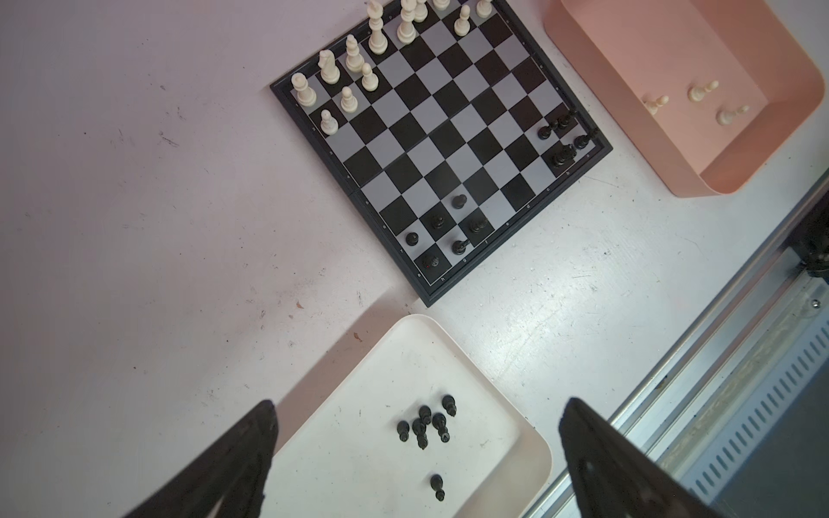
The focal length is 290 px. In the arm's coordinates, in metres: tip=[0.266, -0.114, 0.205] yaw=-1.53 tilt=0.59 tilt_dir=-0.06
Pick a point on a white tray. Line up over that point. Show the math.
White tray: at (343, 470)
Going straight down, the gripper lands at: (399, 334)
Gap right in the picture ≈ -0.052 m
Gap up in the picture ≈ -0.119 m
Picture right, in the arm's axes = (cos(yaw), sin(yaw)) = (cos(-1.53), sin(-1.53)) = (0.041, -0.999)
Picture up, in the arm's axes = (-sin(yaw), cos(yaw)) = (0.999, 0.041)
Move = gap right · picture right + gap up · picture up = -0.052 · (0.041, -0.999) + (-0.119) · (0.999, 0.041) = (-0.121, 0.047) m
Goal = tip + move = (0.266, -0.114) + (-0.121, 0.047) = (0.145, -0.067) m
Distance to move = √((-0.121)² + 0.047²) = 0.130 m
Lined up already (within 0.02 m)? 0.130 ≥ 0.02, so no
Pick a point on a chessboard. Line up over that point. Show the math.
Chessboard: at (438, 143)
Going straight down, the gripper lands at: (399, 334)
Gap right in the picture ≈ 0.037 m
Gap up in the picture ≈ 0.176 m
Picture right, in the arm's axes = (cos(yaw), sin(yaw)) = (cos(-1.53), sin(-1.53)) = (0.041, -0.999)
Picture up, in the arm's axes = (-sin(yaw), cos(yaw)) = (0.999, 0.041)
Move = gap right · picture right + gap up · picture up = 0.037 · (0.041, -0.999) + 0.176 · (0.999, 0.041) = (0.177, -0.030) m
Goal = tip + move = (0.266, -0.114) + (0.177, -0.030) = (0.443, -0.144) m
Distance to move = √(0.177² + (-0.030)²) = 0.180 m
Lined up already (within 0.02 m)? 0.180 ≥ 0.02, so no
